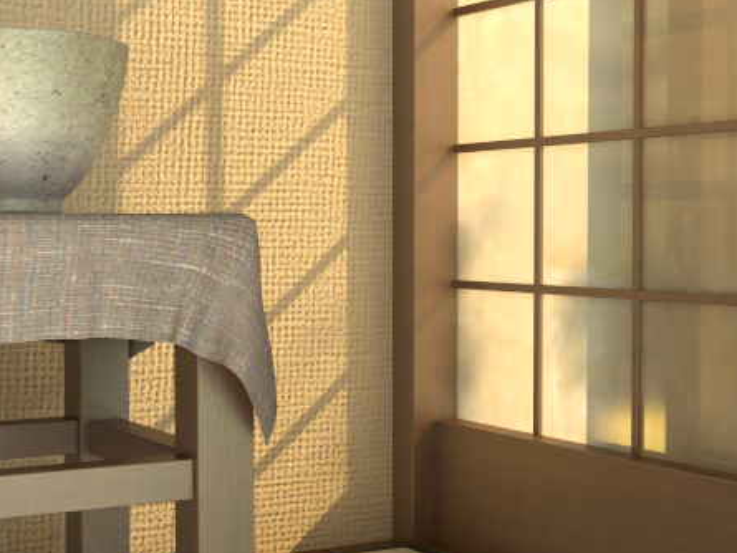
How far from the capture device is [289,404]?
2634mm

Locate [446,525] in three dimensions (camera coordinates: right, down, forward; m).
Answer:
(0.14, 0.45, 2.67)

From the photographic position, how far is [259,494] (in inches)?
103

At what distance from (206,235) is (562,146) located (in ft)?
2.72

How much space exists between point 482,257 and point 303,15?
1.77 ft

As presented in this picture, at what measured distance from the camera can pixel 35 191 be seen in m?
1.88

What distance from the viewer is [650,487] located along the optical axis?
219cm

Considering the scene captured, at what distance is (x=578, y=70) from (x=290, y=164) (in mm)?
549

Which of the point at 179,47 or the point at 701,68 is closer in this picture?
the point at 701,68

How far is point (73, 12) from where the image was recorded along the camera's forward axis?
2414 mm

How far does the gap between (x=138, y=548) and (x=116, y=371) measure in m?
0.41

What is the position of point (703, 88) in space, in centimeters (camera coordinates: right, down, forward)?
(49, -28, 215)

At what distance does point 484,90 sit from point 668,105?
0.49 metres

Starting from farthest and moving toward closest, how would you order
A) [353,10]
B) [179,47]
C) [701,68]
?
[353,10], [179,47], [701,68]

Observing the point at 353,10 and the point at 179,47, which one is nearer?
the point at 179,47

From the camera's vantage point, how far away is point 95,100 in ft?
6.15

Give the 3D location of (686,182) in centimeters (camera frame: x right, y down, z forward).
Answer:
(47, -14, 218)

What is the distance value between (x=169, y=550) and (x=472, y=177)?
852 mm

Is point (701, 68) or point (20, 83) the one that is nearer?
point (20, 83)

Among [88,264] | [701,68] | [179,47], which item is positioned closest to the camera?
[88,264]

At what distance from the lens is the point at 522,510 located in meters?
2.47

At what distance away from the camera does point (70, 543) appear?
2.27 metres

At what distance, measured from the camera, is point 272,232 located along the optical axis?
2.61 metres
